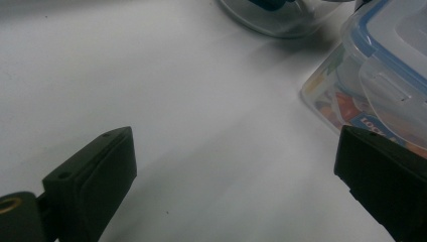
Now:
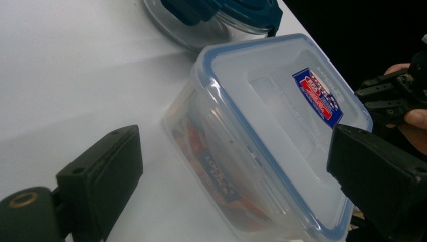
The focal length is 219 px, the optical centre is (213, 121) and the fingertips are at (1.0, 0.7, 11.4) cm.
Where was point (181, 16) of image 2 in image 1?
[263, 2]
